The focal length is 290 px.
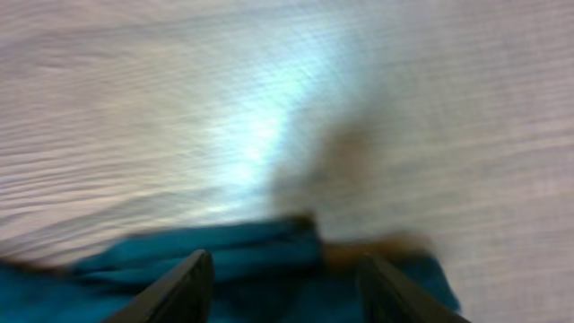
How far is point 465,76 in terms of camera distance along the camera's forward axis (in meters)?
0.140

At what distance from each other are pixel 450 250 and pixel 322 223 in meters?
0.068

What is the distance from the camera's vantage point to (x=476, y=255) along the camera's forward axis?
151 mm

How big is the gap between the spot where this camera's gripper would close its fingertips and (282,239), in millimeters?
67

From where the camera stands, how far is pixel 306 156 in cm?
15.4

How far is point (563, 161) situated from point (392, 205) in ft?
0.273

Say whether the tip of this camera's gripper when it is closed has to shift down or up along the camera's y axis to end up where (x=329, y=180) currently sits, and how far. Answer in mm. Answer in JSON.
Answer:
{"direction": "up", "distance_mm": 24}

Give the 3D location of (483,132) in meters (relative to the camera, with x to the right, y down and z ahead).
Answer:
(0.099, -0.014, 0.142)

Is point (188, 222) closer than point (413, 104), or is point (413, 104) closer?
point (413, 104)

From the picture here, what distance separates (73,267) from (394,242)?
0.193m

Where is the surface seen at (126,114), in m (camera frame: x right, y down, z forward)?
(-0.089, -0.026, 0.162)

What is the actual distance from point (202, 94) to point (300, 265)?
4.24 inches

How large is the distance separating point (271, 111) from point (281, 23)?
0.044 meters

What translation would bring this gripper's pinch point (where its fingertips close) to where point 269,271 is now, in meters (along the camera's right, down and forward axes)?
(-0.008, 0.028, 0.070)

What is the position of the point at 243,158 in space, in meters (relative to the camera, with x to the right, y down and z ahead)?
(-0.022, -0.001, 0.158)

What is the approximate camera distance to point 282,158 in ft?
0.510

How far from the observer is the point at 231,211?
0.533 ft

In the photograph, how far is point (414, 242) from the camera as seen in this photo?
0.153 metres

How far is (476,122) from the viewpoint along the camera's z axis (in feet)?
0.467

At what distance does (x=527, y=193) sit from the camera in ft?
0.472

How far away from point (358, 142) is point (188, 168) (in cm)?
9.3

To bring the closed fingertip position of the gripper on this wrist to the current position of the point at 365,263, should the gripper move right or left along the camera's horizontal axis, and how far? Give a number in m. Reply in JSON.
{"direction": "right", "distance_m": 0.026}

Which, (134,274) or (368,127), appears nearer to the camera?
(368,127)

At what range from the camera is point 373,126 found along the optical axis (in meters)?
0.148
